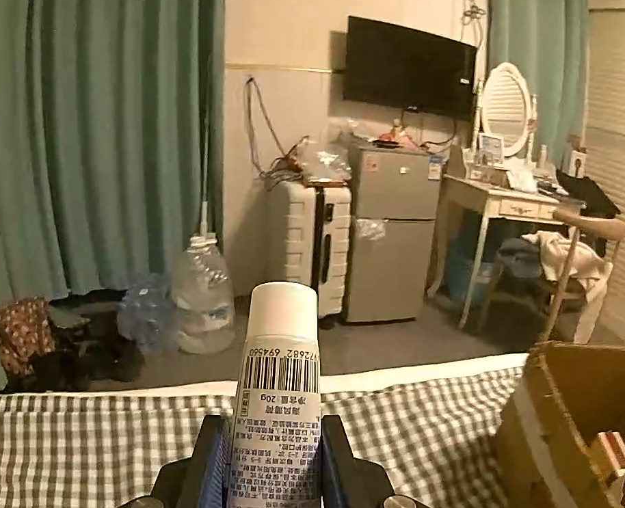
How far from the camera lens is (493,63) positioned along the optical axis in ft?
6.636

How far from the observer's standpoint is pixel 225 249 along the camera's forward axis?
2047mm

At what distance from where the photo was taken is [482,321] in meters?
1.922

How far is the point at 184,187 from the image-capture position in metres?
1.957

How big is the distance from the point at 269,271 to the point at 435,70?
1319mm

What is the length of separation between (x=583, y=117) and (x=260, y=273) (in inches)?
90.32

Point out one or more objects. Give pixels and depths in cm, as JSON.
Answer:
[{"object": "white tube", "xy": [275, 468], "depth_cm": 10.3}, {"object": "checked cloth", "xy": [25, 468], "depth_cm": 33.9}, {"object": "box", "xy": [559, 455], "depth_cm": 30.8}]

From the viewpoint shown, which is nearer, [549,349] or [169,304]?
[549,349]

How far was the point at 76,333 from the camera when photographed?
5.116 feet

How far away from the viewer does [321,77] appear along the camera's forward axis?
1.896 meters

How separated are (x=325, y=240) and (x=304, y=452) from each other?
1.619 m

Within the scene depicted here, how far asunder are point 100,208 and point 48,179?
0.304 meters

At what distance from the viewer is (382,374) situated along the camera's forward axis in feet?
1.870

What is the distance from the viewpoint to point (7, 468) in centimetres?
33.1

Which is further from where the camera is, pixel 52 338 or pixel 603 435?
pixel 52 338

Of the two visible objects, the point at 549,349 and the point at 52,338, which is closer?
the point at 549,349

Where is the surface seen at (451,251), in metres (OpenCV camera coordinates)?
(0.741, -0.028, 2.174)

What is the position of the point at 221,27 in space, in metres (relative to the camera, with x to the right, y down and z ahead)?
(-0.380, -1.051, 1.704)
